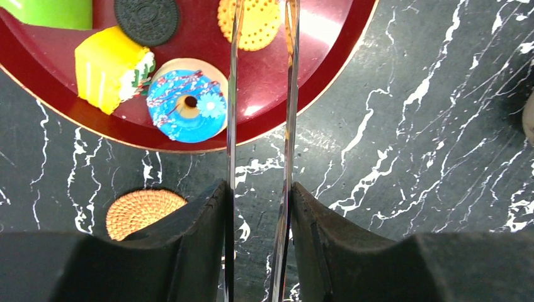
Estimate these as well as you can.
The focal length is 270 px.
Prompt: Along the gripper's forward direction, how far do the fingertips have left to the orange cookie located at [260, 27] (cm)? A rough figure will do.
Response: Around 13 cm.

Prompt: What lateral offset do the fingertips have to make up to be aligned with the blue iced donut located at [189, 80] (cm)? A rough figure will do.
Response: Left: 5 cm.

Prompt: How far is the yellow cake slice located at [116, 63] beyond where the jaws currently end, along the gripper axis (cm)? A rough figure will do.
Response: Around 8 cm.

